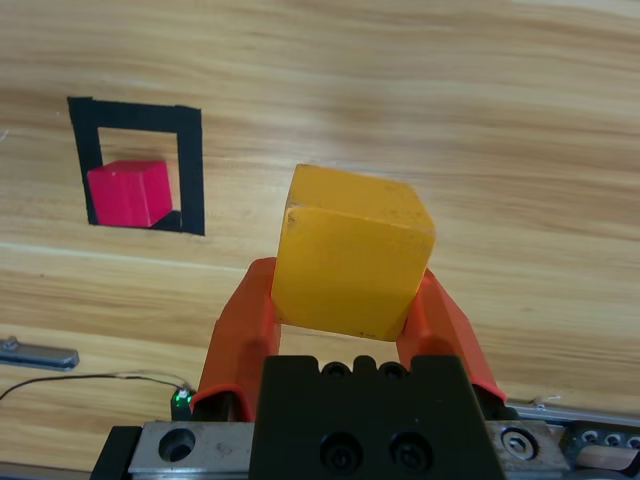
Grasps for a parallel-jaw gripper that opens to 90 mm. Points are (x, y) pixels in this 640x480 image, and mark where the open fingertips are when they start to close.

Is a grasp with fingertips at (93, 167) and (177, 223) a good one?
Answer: Yes

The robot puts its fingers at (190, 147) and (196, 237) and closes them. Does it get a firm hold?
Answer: No

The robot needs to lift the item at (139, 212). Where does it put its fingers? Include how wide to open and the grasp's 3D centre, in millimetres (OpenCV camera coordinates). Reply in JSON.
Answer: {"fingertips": [[138, 140], [145, 230]], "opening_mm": 71, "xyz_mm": [-136, -46, 298]}

